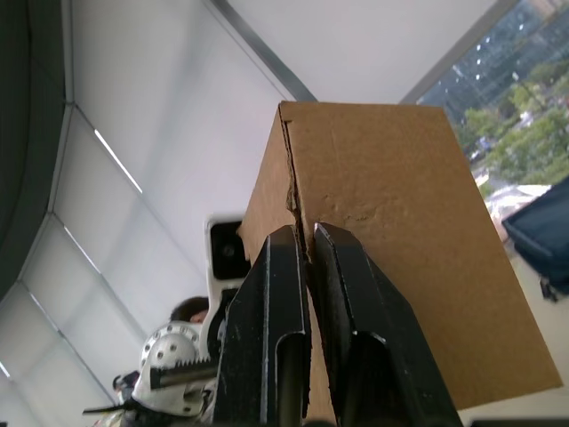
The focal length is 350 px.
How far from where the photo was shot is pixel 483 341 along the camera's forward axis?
0.099m

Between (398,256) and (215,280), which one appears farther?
(215,280)

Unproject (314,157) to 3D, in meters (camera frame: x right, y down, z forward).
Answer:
(0.011, -0.017, 0.112)

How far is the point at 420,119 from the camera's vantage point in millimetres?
130

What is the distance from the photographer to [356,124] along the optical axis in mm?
120

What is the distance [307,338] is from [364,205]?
57 millimetres

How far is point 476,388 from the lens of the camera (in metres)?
0.093

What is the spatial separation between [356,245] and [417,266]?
3.5 cm

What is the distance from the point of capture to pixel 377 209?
0.109 metres

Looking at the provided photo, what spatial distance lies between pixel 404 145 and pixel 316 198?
41 mm

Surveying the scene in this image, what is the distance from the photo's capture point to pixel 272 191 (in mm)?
125

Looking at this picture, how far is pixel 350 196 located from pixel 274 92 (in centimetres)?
91.5

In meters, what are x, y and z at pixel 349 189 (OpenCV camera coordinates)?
(0.022, -0.006, 0.110)

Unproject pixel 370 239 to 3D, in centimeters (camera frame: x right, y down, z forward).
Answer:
(2.7, 0.9, 10.5)

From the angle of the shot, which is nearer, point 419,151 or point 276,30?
point 419,151

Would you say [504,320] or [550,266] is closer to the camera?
[504,320]

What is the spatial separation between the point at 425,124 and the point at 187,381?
17.8 centimetres

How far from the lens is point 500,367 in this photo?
9.7 centimetres

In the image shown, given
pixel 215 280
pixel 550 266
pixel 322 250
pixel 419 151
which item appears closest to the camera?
pixel 322 250

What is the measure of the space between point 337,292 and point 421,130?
3.32 inches

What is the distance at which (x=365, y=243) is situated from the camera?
104 mm

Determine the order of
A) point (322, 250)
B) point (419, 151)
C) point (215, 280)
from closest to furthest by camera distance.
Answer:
point (322, 250), point (419, 151), point (215, 280)

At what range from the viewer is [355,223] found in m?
0.106
